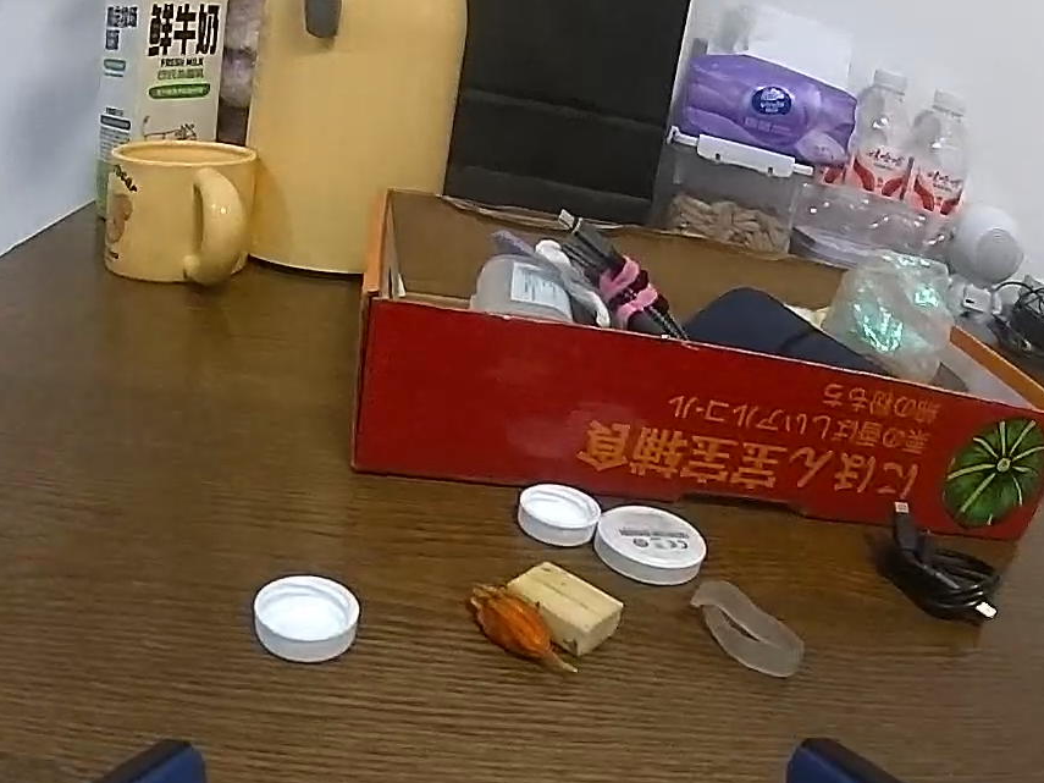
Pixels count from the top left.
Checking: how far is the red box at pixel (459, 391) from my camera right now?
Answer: 33 centimetres
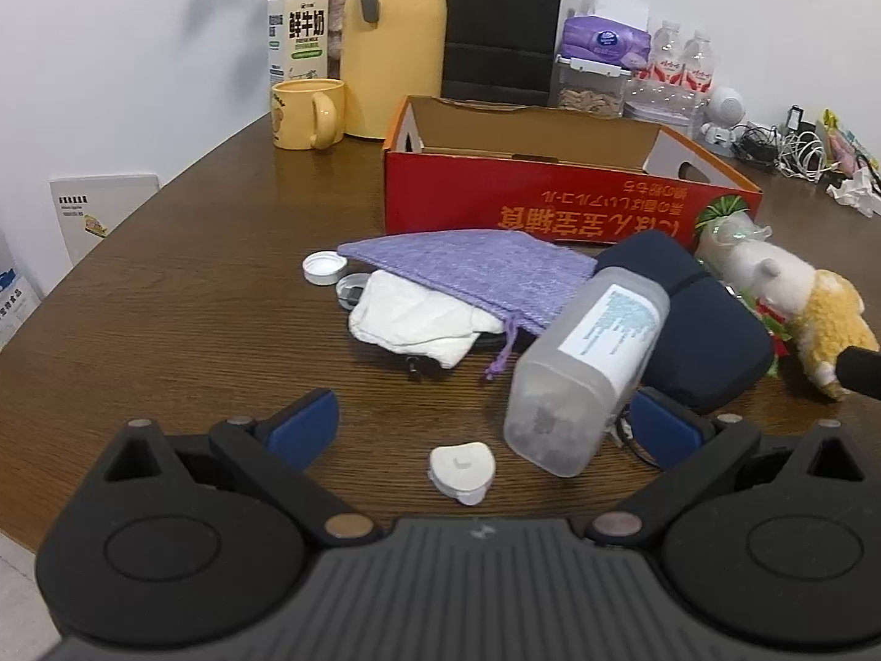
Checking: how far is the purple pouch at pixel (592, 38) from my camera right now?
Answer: 61 centimetres
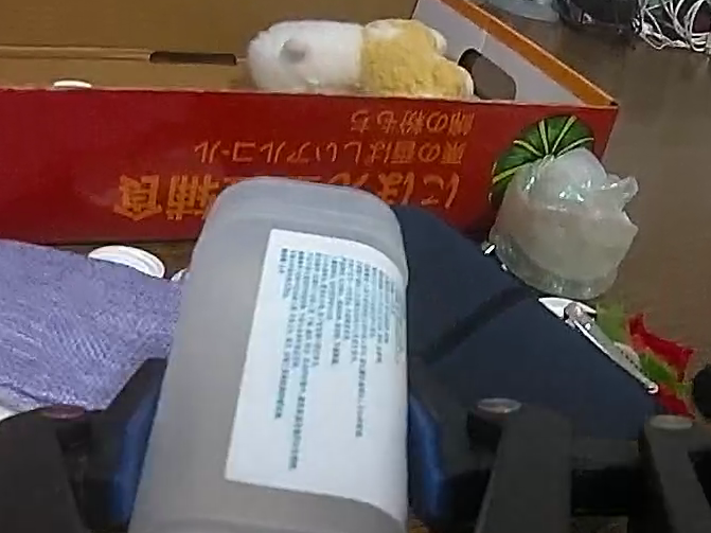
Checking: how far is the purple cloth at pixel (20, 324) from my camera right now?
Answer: 22 centimetres
